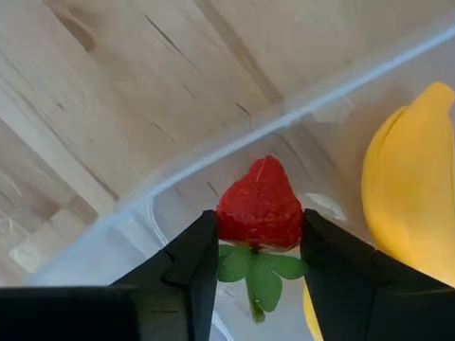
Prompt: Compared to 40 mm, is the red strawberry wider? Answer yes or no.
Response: no

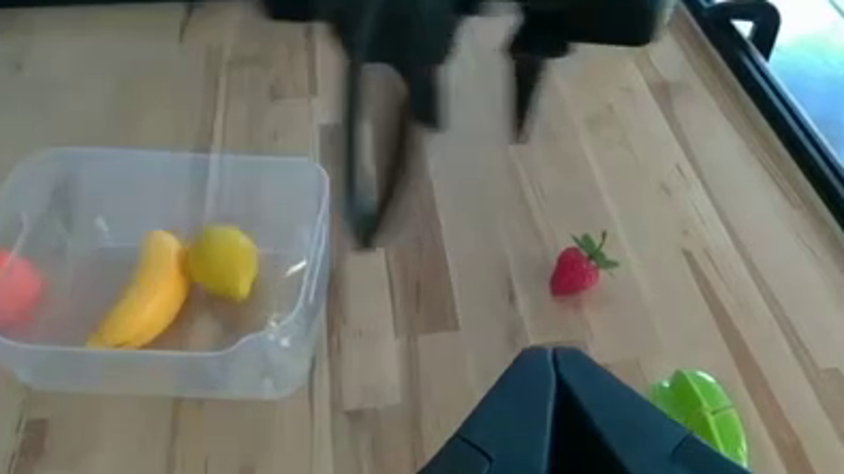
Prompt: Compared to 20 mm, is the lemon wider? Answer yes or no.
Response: yes

